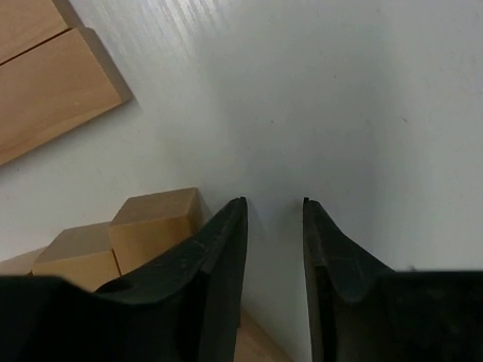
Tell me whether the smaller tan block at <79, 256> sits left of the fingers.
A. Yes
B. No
A
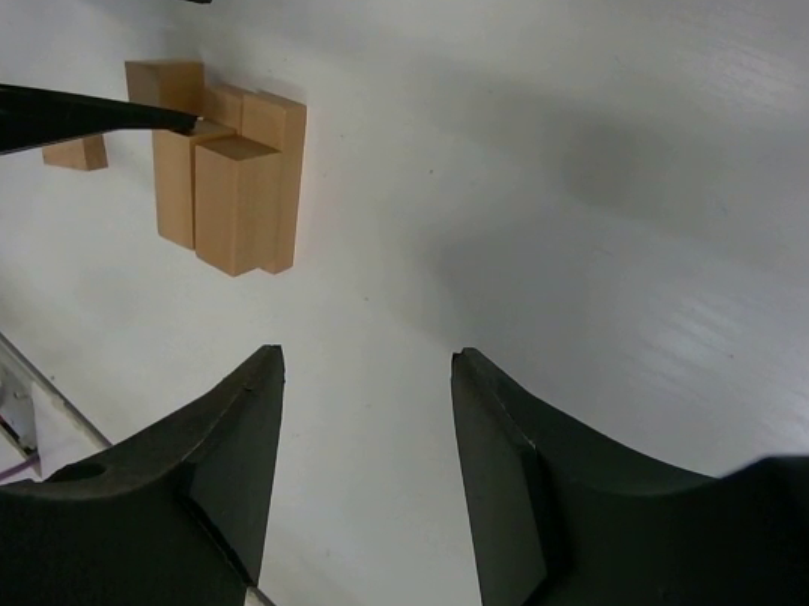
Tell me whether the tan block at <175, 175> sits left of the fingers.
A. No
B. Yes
B
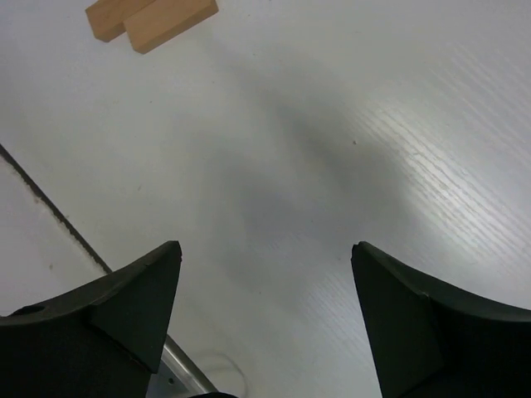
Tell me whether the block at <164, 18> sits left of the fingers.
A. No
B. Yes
B
